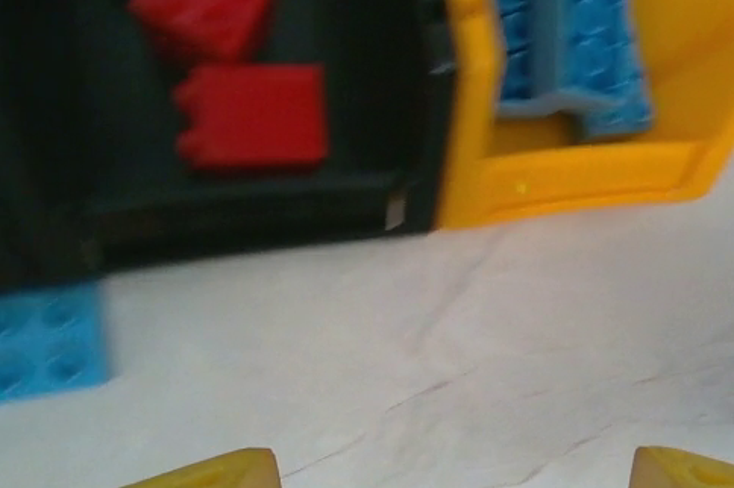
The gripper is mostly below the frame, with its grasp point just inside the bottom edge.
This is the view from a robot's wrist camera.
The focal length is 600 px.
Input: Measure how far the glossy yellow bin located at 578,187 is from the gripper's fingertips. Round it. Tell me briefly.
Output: 15 centimetres, roughly.
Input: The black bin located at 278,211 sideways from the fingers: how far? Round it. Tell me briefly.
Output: Maybe 5 centimetres left.
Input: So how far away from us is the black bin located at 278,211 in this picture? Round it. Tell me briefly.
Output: Around 18 centimetres.
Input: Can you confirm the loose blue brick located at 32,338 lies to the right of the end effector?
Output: Nope
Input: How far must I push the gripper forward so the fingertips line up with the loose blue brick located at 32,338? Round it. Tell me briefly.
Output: About 8 centimetres.
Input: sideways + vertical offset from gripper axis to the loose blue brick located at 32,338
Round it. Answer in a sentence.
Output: The gripper should go 12 centimetres left and 3 centimetres down.
